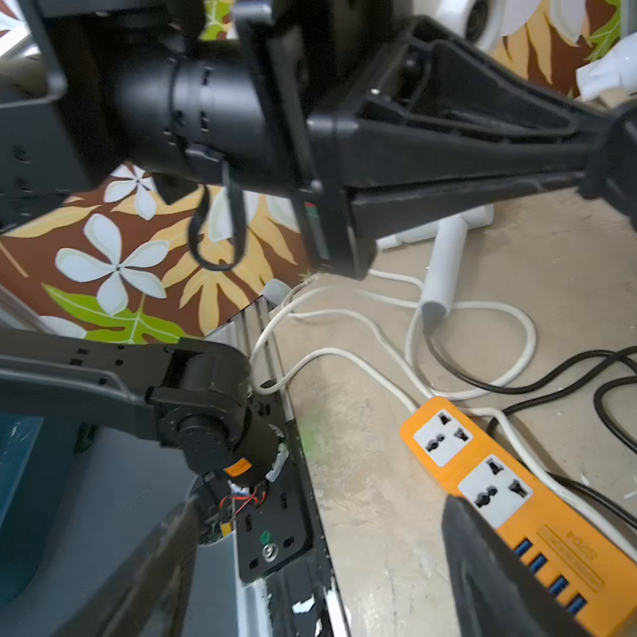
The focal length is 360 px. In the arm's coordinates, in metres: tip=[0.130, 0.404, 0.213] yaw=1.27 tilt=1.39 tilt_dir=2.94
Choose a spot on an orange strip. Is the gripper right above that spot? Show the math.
Orange strip: at (543, 530)
Going straight down, the gripper lands: below the picture
Error right in the picture: about 0.060 m
Error up in the picture: about 0.050 m
Picture right, in the arm's axes = (cos(yaw), sin(yaw)) = (cos(1.27), sin(1.27)) = (0.296, 0.955)
Picture up, in the arm's axes = (-sin(yaw), cos(yaw)) = (-0.955, 0.296)
Move = error right * picture right + error up * picture up = 0.060 * (0.296, 0.955) + 0.050 * (-0.955, 0.296) = (-0.030, 0.072) m
Target = tip + move = (0.130, 0.404) + (-0.030, 0.072) = (0.100, 0.476) m
Distance to move = sqrt((-0.030)^2 + 0.072^2) = 0.078 m
Lined up (within 0.02 m)? 0.078 >= 0.02, so no
